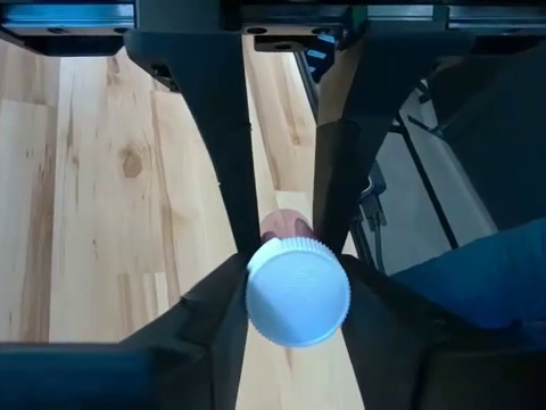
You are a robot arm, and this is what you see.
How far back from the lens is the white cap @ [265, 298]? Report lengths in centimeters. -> 8.8 centimeters
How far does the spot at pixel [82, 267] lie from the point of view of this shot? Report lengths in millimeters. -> 289 millimeters
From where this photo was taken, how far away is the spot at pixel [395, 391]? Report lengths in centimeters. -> 6.9 centimeters
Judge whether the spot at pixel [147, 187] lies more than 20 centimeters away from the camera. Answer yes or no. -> Yes
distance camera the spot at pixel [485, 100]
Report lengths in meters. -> 2.077 meters
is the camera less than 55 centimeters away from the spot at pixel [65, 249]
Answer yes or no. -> Yes
